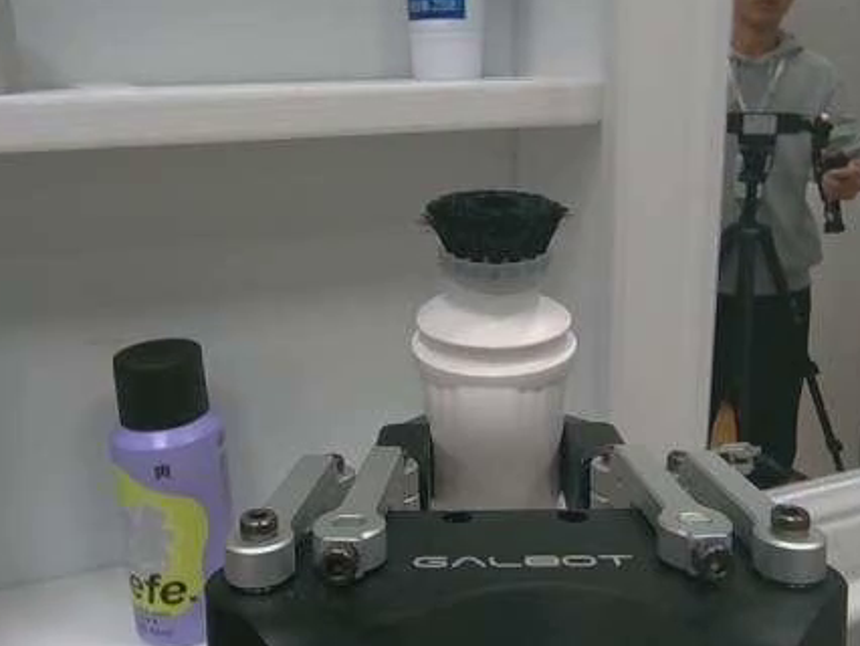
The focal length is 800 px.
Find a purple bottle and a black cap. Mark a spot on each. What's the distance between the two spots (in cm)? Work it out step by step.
Purple bottle: at (166, 441), depth: about 30.9 cm
Black cap: at (162, 394), depth: about 30.9 cm
Offset in the image plane: about 1.8 cm
Depth offset = 30.9 - 30.9 = 0.0 cm
Straight-line distance = sqrt(offset in the image plane^2 + depth offset^2) = sqrt(1.8^2 + 0.0^2) = 1.8 cm
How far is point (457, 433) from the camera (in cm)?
19.7
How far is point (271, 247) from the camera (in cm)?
37.6
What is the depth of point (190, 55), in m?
0.34
